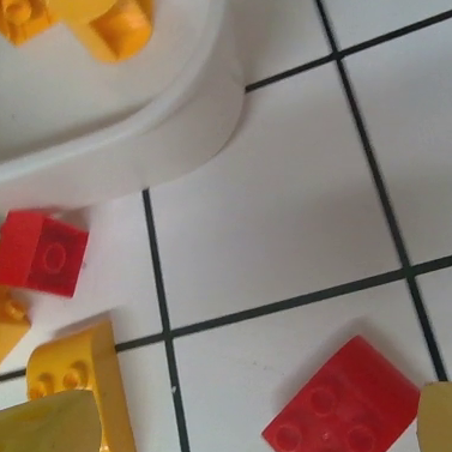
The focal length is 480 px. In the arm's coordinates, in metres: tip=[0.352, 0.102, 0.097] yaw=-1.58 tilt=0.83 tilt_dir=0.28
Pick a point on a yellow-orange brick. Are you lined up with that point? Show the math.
Yellow-orange brick: at (82, 359)
Spot straight below the gripper: (318, 404)
Gap right in the picture ≈ -0.091 m
Gap up in the picture ≈ 0.018 m
Picture right, in the arm's axes = (cos(yaw), sin(yaw)) = (cos(-1.58), sin(-1.58)) = (-0.009, -1.000)
Picture up, in the arm's axes = (-sin(yaw), cos(yaw)) = (1.000, -0.009)
Move = gap right × picture right + gap up × picture up = -0.091 × (-0.009, -1.000) + 0.018 × (1.000, -0.009) = (0.019, 0.091) m
Goal = tip + move = (0.352, 0.102) + (0.019, 0.091) = (0.371, 0.193) m
Distance to move = √(0.019² + 0.091²) = 0.093 m
Lined up (within 0.02 m)? 0.093 ≥ 0.02, so no
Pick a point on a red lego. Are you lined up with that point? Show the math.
Red lego: at (354, 409)
Spot straight below the gripper: (318, 404)
Gap right in the picture ≈ 0.012 m
Gap up in the picture ≈ -0.002 m
Picture right, in the arm's axes = (cos(yaw), sin(yaw)) = (cos(-1.58), sin(-1.58)) = (-0.009, -1.000)
Picture up, in the arm's axes = (-sin(yaw), cos(yaw)) = (1.000, -0.009)
Move = gap right × picture right + gap up × picture up = 0.012 × (-0.009, -1.000) + (-0.002) × (1.000, -0.009) = (-0.002, -0.012) m
Goal = tip + move = (0.352, 0.102) + (-0.002, -0.012) = (0.350, 0.090) m
Distance to move = √((-0.002)² + (-0.012)²) = 0.012 m
Lined up (within 0.02 m)? 0.012 < 0.02, so yes
